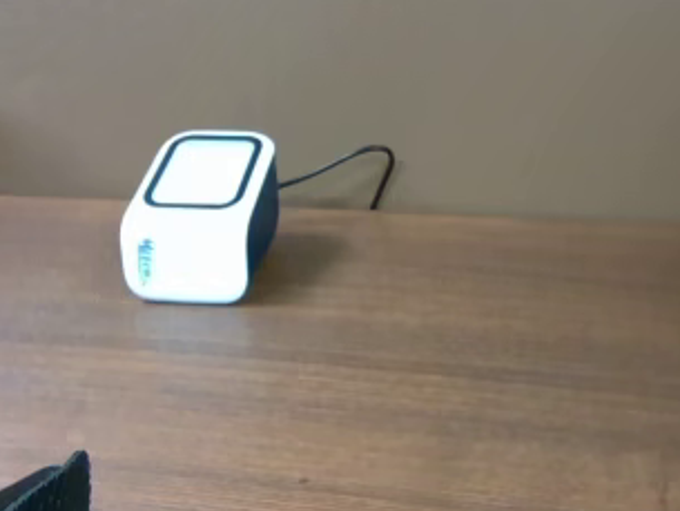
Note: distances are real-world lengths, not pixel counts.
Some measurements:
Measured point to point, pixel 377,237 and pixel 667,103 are 0.254 metres apart.
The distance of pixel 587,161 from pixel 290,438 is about 0.344 metres.
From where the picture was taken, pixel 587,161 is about 0.576 metres away.
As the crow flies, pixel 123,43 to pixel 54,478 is 0.591 metres.
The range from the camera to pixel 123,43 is 0.630 metres.
